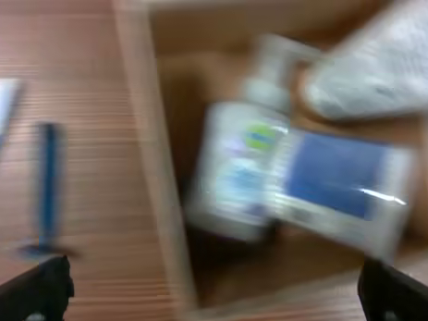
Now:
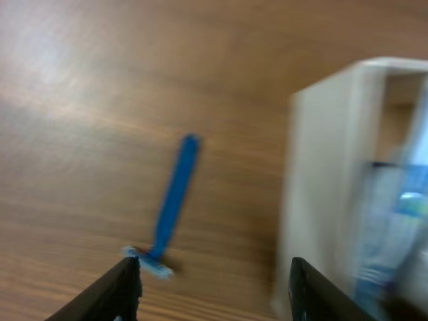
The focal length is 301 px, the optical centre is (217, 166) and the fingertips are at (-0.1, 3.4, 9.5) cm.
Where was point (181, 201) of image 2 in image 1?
[54, 189]
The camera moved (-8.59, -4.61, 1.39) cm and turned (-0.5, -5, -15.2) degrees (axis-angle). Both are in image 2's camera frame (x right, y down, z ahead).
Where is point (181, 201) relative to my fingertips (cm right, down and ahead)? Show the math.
Match in image 1: (54, 189)
Lens distortion: small
With the camera's turn undone = (54, 189) rotated by (0.5, 5, 15.2) degrees = (86, 147)
Disparity in x = 86 − 181 = -95 px
Pixels from centre = 86 − 217 = -131 px
Depth = (focal length × move right − pixels from centre × move ahead) / disparity = (301 × (-8.59) − (-131) × 1.39) / (-95) = (-2585.59 − (-182.09)) / (-95) = -2403.5 / (-95) = 25.3 cm
Right of the camera = (x − centre x) × depth / focal length = (181 − 217) × 25.3 / 301 = -3.0 cm
Down from the camera = (y − centre y) × depth / focal length = (201 − 166) × 25.3 / 301 = 2.9 cm
Offset = (right, down, depth) − fingertips = (-3.0, 2.9, 25.3) − (-0.1, 3.4, 9.5) = (-2.9, -0.5, 15.8) cm
Is that point where the fingertips would close? no
